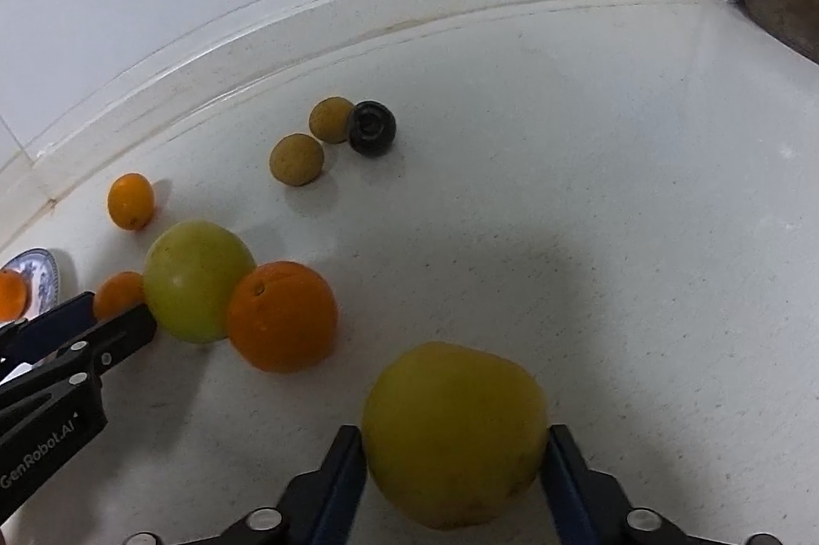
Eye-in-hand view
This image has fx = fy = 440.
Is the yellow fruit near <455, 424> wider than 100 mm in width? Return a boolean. False
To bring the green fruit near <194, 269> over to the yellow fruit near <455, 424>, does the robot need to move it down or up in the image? Down.
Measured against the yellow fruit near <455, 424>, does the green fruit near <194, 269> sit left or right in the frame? Left.
